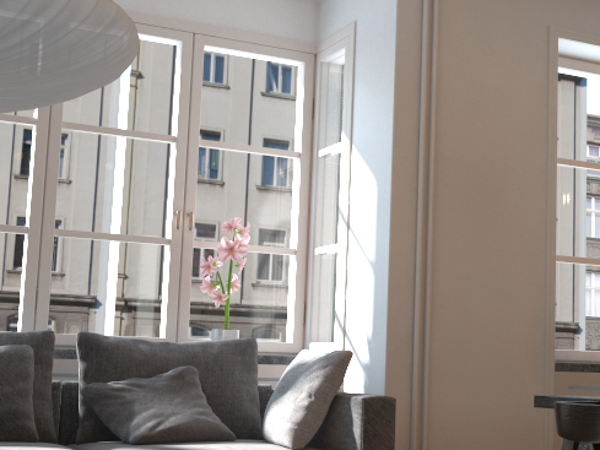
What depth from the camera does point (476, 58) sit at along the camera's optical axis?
532 centimetres

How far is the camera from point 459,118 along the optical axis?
5.25m

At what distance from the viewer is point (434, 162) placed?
5127 mm

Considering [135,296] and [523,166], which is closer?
[523,166]

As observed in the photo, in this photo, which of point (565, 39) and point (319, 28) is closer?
point (565, 39)

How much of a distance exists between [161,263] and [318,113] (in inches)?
1975

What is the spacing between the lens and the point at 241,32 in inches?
231

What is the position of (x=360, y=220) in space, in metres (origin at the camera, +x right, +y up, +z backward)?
(0.30, 0.02, -5.34)

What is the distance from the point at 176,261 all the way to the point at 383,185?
3.88 ft

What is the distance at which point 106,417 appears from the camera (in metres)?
4.52

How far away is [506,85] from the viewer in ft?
17.6

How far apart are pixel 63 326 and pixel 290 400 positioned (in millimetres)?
54193

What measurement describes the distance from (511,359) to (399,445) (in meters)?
0.73

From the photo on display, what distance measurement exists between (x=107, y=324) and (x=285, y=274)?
2743cm

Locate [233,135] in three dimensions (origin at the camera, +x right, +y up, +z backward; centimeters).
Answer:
(-335, 460, -5646)

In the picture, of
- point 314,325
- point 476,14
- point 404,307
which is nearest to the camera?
point 404,307

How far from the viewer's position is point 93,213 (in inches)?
2286

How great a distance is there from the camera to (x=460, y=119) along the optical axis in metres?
5.25

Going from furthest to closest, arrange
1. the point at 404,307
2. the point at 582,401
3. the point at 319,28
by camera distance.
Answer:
the point at 319,28 → the point at 404,307 → the point at 582,401

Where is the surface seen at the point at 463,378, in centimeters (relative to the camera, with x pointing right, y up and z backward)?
(77, -73, -511)

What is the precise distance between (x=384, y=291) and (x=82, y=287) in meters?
53.8

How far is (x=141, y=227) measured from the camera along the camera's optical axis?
183 feet

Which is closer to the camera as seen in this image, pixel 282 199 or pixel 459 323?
pixel 459 323
